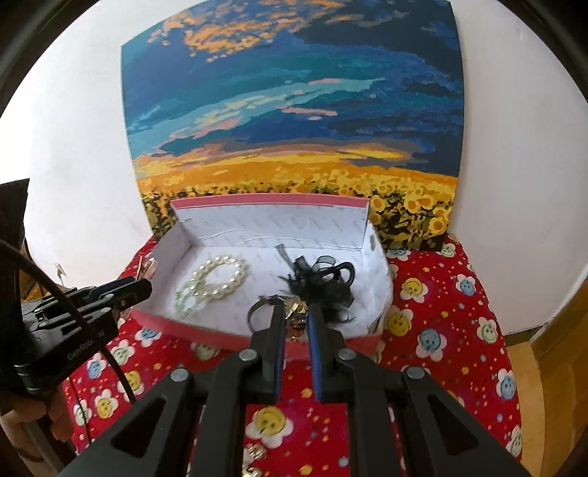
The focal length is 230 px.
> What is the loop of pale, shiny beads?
It looks like a string of pearls, such as a necklace or bracelet.
> Distance of the spot at pixel (240, 297) from the lens, in inches?
10 inches.
> The sunflower painting at (294, 110) from the red flowered cloth at (441, 312), distance, in inches?
11 inches.
> Could you figure out which of the sunflower painting at (294, 110) and the spot at pixel (267, 183) is farther away?
The spot at pixel (267, 183).
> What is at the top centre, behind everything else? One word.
Painting
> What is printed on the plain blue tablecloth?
The cloth is red rather than plain blue, and it's printed with flowers.
